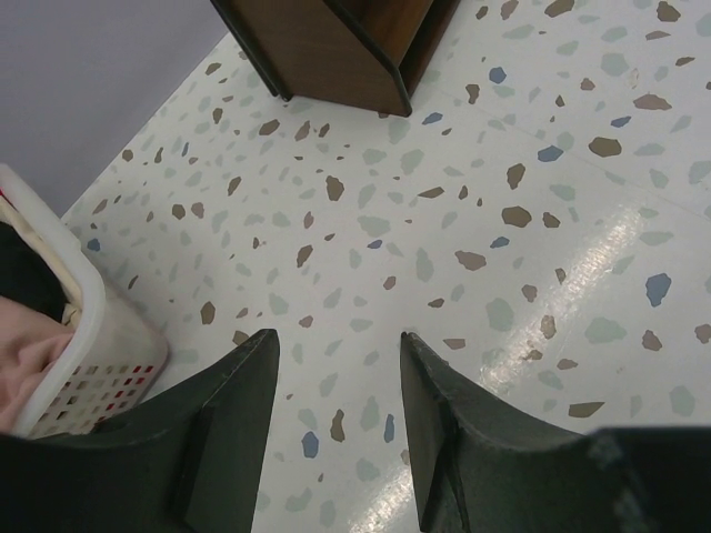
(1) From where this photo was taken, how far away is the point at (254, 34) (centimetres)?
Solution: Approximately 32.6 cm
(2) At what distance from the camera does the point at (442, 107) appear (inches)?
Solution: Approximately 13.0 in
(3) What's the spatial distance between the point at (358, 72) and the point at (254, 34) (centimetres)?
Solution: Approximately 8.7 cm
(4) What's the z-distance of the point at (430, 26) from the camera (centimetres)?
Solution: Approximately 35.3 cm
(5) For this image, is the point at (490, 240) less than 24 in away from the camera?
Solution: Yes
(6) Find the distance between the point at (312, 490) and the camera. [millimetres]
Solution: Approximately 265 mm
